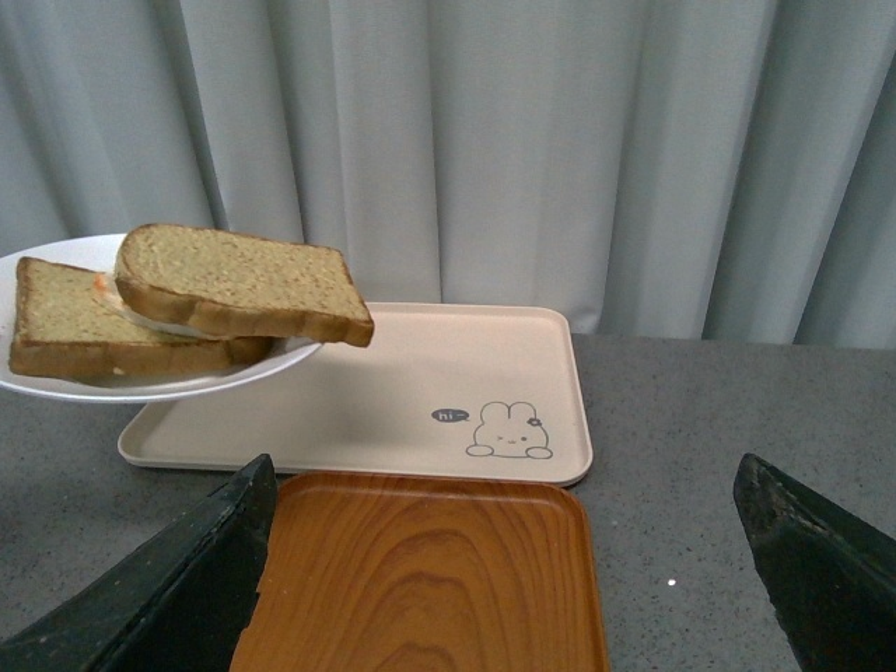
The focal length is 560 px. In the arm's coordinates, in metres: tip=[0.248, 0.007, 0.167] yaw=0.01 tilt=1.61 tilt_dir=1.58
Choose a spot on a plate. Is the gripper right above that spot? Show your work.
Plate: pixel (94, 391)
Going straight down, the gripper lands: below the image
Gap right in the image ≈ -0.196 m
Gap up in the image ≈ 0.167 m
Image right, in the arm's axes = (cos(yaw), sin(yaw)) = (cos(0.01), sin(0.01)) = (1.000, 0.010)
Image up, in the arm's axes = (-sin(yaw), cos(yaw)) = (-0.010, 1.000)
Move = gap right × image right + gap up × image up = -0.196 × (1.000, 0.010) + 0.167 × (-0.010, 1.000) = (-0.198, 0.165) m
Target = tip + move = (0.248, 0.007) + (-0.198, 0.165) = (0.050, 0.172) m
Length of the move = √((-0.198)² + 0.165²) = 0.258 m
Lined up (within 0.02 m)? 0.258 ≥ 0.02, so no
